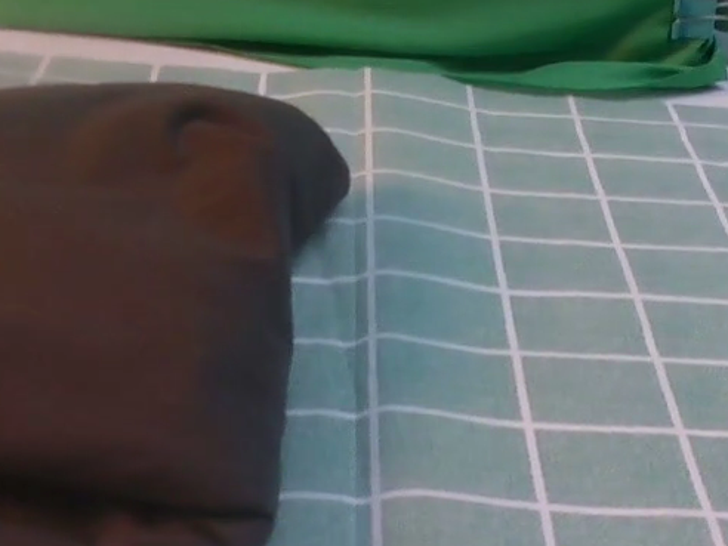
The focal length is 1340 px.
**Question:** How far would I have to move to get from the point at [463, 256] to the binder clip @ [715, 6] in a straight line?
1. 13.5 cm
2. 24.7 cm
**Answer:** 2

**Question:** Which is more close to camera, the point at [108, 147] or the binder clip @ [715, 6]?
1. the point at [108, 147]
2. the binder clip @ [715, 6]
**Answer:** 1

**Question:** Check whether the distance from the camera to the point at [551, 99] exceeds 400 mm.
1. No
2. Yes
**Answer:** 2

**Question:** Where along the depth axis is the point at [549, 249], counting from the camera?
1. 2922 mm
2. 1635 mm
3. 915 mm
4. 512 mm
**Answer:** 4

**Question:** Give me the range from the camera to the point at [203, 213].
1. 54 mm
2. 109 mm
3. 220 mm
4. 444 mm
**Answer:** 4

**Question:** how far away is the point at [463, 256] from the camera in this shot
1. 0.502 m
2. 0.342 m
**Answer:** 1

